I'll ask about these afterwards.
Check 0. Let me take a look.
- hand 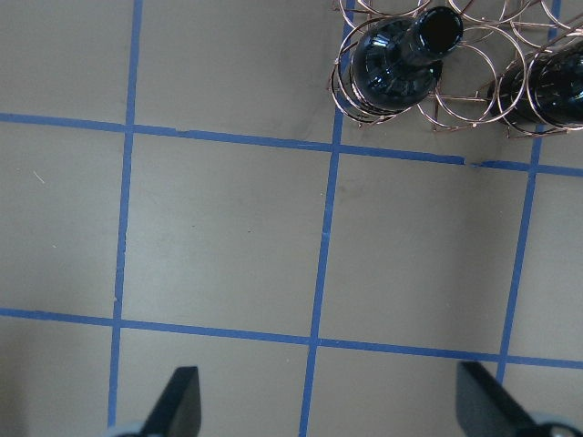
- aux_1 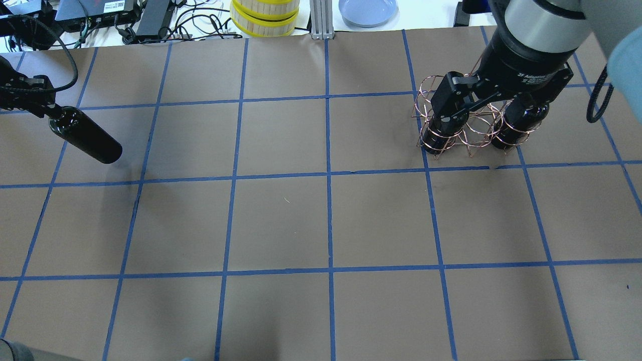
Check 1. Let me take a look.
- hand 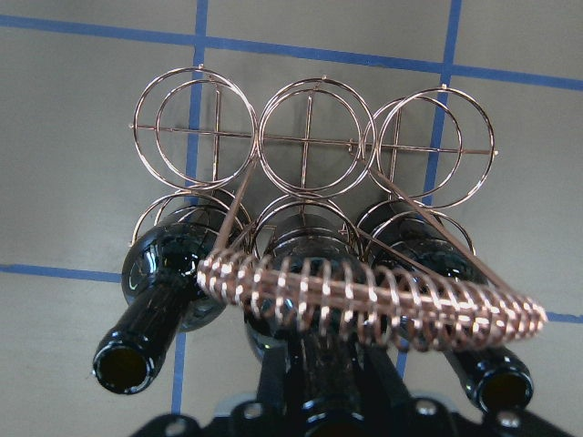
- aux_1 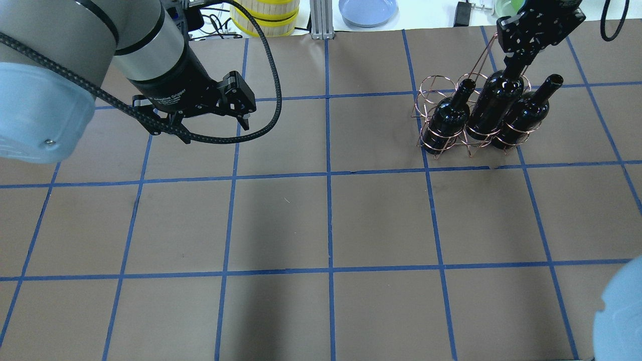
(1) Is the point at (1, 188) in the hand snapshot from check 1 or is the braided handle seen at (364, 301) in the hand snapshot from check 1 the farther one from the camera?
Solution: The point at (1, 188) in the hand snapshot from check 1 sits farther back.
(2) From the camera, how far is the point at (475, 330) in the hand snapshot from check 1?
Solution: I'd estimate 10.8 cm.
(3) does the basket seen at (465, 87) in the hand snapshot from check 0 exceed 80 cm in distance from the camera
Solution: nope
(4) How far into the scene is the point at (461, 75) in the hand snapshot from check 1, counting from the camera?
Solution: Approximately 40.5 cm.
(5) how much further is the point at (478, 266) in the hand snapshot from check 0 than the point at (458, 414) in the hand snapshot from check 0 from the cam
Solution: 37.1 cm farther.
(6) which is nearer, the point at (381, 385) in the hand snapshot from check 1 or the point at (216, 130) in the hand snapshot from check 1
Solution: The point at (381, 385) in the hand snapshot from check 1.
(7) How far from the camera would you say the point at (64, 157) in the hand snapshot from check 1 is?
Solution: Somewhere near 41.0 cm.
